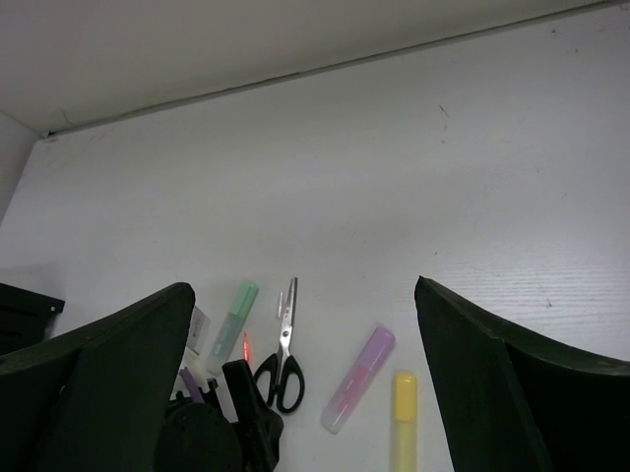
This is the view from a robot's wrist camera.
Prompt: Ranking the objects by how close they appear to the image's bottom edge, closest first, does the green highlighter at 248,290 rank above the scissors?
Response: no

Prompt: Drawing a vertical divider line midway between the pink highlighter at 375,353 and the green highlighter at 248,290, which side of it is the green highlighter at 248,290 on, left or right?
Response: left

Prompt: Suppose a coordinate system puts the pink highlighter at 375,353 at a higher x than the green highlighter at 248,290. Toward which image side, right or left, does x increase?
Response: right

